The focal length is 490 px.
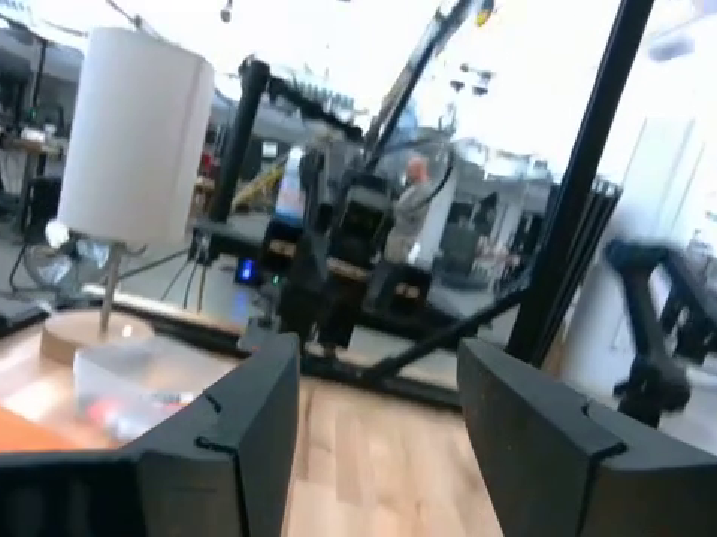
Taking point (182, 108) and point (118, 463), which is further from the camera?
point (182, 108)

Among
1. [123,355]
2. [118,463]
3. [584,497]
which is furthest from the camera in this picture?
[123,355]

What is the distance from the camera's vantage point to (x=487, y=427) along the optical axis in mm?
89

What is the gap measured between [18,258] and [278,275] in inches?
117.10

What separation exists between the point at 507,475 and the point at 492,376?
0.65 inches

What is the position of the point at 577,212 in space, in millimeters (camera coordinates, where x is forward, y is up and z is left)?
(715, 81, -318)

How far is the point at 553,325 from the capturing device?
74.8 cm

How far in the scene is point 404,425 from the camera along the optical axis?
1.673ft

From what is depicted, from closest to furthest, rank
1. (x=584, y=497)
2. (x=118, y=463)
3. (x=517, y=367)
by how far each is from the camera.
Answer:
1. (x=118, y=463)
2. (x=584, y=497)
3. (x=517, y=367)

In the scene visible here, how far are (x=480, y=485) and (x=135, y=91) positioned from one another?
1.761ft

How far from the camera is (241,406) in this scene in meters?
0.07

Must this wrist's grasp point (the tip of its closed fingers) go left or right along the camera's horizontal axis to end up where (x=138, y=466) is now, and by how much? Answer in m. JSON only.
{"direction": "left", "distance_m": 0.022}

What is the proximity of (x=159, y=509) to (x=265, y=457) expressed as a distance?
0.04m

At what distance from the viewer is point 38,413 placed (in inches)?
15.38

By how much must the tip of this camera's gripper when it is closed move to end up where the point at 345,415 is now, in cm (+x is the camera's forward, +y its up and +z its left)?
(39.4, -13.4, 2.0)

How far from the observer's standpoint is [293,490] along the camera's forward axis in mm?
378

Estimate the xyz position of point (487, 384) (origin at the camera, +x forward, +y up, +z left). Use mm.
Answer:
(90, -21, -24)

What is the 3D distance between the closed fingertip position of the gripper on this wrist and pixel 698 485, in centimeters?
6.9

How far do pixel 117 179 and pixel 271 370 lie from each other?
1.756ft

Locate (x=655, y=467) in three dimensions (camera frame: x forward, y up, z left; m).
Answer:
(0.053, -0.021, -0.032)

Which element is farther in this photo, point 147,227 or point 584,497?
point 147,227

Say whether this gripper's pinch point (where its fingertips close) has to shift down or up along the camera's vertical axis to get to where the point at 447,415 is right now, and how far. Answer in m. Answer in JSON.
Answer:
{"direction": "down", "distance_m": 0.147}

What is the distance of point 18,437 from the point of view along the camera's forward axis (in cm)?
35.6

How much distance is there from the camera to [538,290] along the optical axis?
74.1 cm

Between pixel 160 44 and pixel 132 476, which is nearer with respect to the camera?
pixel 132 476

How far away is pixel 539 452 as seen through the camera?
0.237 feet

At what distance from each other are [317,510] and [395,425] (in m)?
0.16
